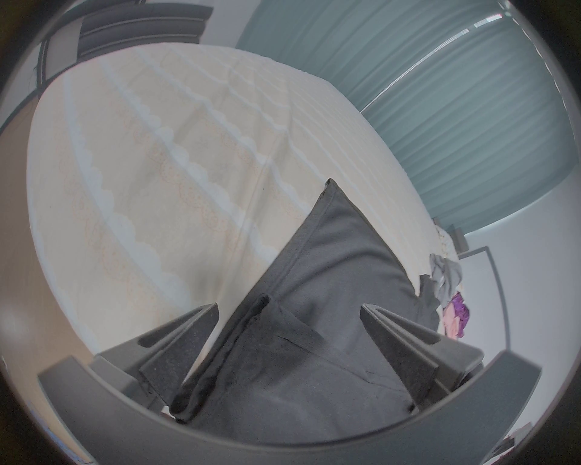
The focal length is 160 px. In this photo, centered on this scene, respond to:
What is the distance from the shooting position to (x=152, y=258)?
86 mm

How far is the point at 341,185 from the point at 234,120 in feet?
0.65

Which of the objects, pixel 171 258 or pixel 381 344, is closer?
pixel 381 344

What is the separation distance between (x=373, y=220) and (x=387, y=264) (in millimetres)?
91

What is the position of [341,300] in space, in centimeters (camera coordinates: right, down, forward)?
(5.8, 7.5, 16.1)

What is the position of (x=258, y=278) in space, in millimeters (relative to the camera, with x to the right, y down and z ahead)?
(-26, 38, 129)

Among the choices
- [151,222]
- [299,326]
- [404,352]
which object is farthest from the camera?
[299,326]

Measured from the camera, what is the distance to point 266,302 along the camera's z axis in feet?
0.39

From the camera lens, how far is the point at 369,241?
234 millimetres

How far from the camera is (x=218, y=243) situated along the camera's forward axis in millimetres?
118

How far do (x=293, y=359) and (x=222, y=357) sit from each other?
57mm

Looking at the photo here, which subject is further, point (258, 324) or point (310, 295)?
point (310, 295)

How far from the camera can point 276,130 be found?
0.21 meters

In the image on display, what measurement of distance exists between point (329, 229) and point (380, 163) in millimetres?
520

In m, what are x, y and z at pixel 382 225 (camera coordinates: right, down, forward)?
(0.200, -0.016, 0.309)

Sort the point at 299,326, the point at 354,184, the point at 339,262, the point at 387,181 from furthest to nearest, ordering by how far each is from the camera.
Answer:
the point at 387,181
the point at 354,184
the point at 339,262
the point at 299,326

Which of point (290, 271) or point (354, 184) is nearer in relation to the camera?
point (290, 271)

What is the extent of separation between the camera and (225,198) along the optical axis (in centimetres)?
13.4

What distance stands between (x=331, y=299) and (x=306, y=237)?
7.1 cm

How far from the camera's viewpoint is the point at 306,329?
12.3 centimetres

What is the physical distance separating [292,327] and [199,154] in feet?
0.59

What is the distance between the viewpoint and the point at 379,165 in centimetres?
50.3

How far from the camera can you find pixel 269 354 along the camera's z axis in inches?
4.04
